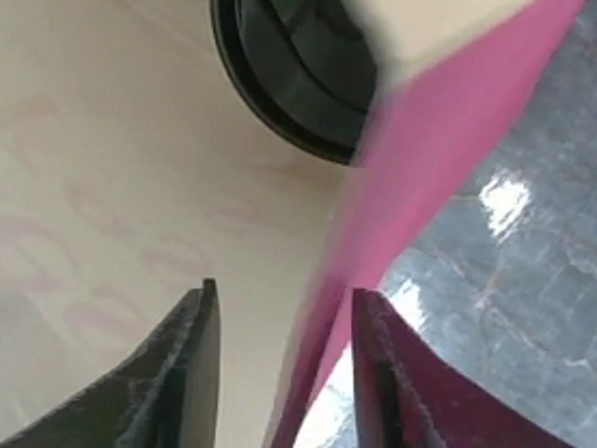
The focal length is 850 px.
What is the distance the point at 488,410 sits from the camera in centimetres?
9.1

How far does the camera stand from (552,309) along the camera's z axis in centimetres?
35.8

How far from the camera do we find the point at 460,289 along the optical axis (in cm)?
36.4

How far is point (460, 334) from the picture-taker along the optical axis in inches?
14.47

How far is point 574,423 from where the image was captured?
36.6cm

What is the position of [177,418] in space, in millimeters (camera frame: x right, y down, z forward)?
(-13, 22, 95)

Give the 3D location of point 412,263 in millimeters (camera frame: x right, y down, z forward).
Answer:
(49, 17, 364)

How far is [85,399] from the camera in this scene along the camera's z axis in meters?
0.095

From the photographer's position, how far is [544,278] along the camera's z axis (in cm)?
35.6

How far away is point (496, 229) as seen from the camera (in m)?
0.355

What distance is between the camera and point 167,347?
4.45 inches
